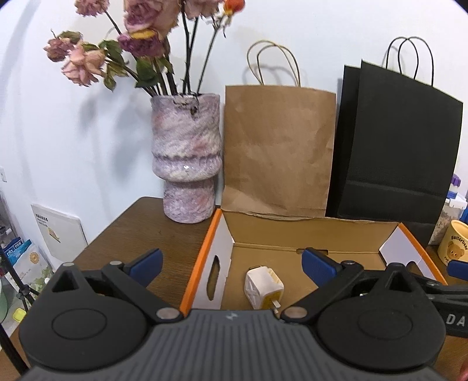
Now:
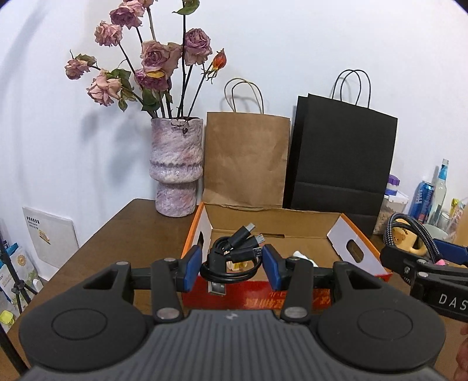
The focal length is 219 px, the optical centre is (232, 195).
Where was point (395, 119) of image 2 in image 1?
[461, 103]
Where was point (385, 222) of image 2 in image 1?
[442, 231]
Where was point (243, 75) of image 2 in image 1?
[271, 38]
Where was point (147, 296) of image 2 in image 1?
hidden
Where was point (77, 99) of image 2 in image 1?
[73, 84]
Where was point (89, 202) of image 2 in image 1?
[94, 200]
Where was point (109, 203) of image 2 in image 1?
[115, 201]
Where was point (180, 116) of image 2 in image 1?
[187, 92]
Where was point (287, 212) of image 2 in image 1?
[333, 222]
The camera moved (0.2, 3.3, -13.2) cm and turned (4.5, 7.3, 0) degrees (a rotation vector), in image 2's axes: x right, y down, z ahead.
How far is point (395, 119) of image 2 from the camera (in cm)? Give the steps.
Match in image 1: (461, 103)
Lens distortion: too large to triangulate
Depth by eye ≈ 40.2 cm
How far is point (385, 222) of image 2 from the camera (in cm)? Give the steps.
Match in image 1: (442, 231)
Lens distortion: too large to triangulate
Depth by eye ≈ 50.2 cm
